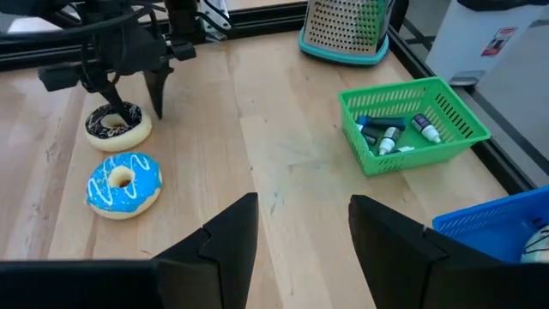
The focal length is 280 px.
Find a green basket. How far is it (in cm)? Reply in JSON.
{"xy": [424, 95], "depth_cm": 38.9}
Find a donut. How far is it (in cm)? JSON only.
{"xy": [124, 183], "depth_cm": 32.7}
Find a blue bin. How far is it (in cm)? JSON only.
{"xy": [494, 227], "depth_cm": 30.6}
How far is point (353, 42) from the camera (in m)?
0.451
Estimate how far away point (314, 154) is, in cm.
37.3
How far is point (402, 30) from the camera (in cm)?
199.0
